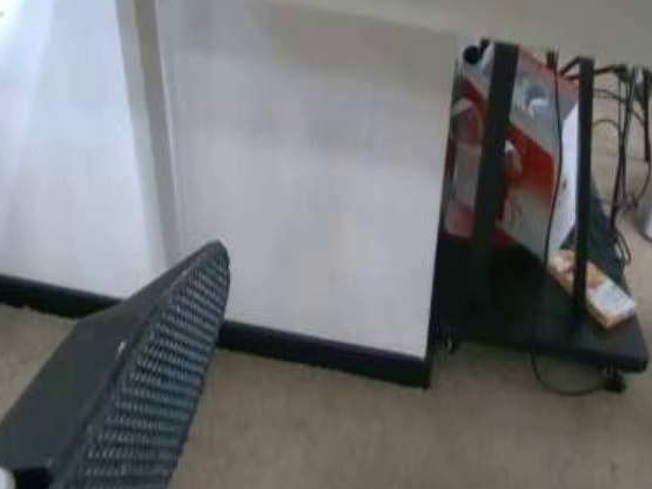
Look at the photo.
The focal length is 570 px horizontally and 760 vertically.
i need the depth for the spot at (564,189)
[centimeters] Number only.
97.1
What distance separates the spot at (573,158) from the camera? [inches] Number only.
37.1
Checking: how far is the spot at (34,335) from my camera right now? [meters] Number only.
1.090
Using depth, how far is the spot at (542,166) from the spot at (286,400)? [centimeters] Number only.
54.6
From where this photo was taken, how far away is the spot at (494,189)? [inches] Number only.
38.0
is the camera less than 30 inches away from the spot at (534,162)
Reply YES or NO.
NO
